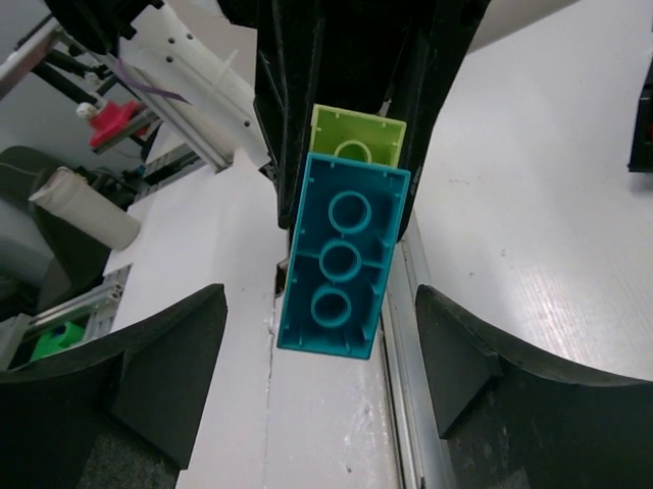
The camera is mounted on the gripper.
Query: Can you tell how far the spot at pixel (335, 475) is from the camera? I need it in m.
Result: 0.380
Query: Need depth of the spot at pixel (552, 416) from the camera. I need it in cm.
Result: 5.6
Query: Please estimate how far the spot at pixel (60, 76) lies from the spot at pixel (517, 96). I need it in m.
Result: 1.346
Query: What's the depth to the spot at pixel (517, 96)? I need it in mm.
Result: 550
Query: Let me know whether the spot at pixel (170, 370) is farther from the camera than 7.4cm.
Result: yes
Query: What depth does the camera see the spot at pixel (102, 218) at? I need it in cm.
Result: 80.5
